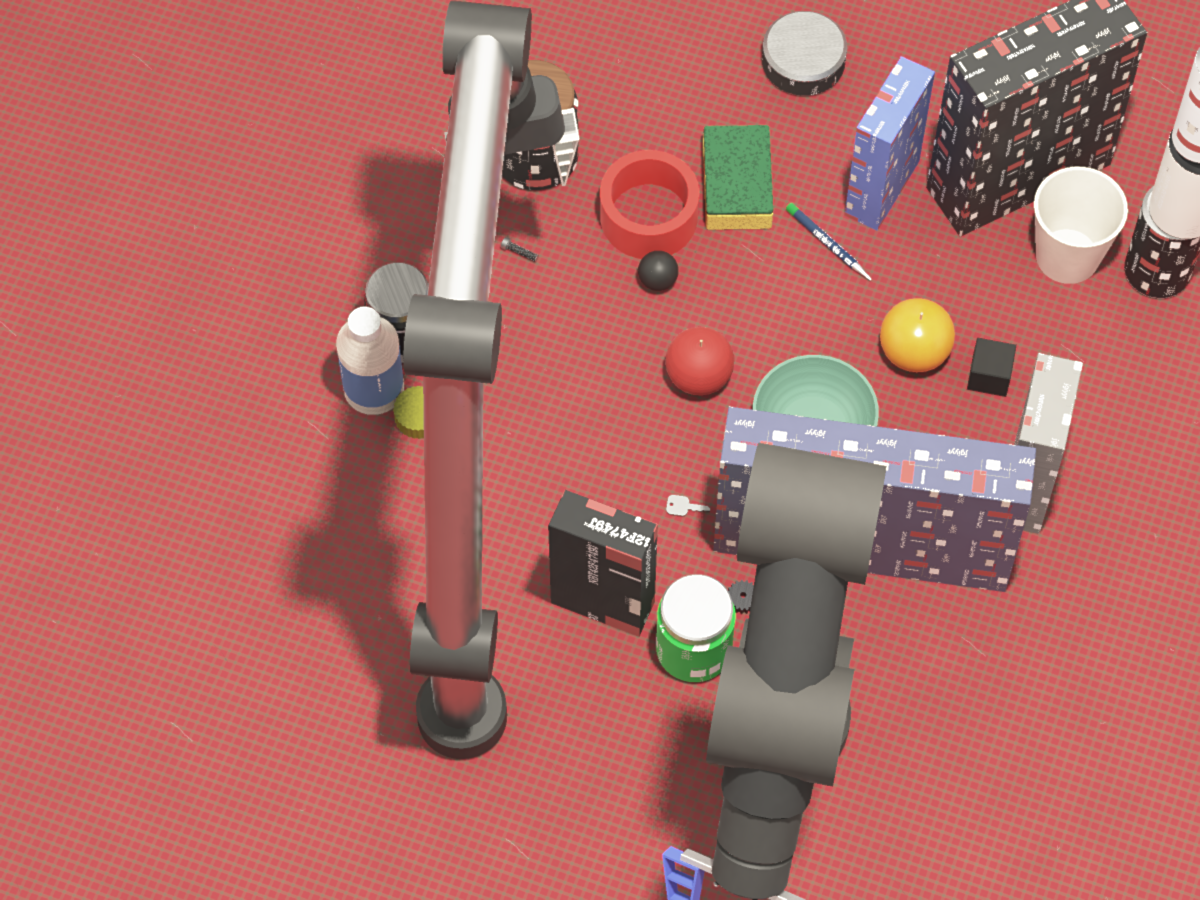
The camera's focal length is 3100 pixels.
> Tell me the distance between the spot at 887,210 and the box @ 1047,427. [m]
The distance of the spot at 887,210 from the box @ 1047,427 is about 0.38 m.
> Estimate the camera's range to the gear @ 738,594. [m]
The gear @ 738,594 has a depth from the camera of 2.88 m.
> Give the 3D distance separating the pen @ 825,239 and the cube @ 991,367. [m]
Between the pen @ 825,239 and the cube @ 991,367, the distance is 0.22 m.
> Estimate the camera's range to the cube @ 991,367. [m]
The distance from the camera to the cube @ 991,367 is 2.95 m.
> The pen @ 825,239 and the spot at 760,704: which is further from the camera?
Between the pen @ 825,239 and the spot at 760,704, the one lying at greater depth is the pen @ 825,239.
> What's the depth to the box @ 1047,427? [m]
The distance between the lens and the box @ 1047,427 is 2.77 m.
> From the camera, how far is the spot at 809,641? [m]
From the look of it, the spot at 809,641 is 2.30 m from the camera.
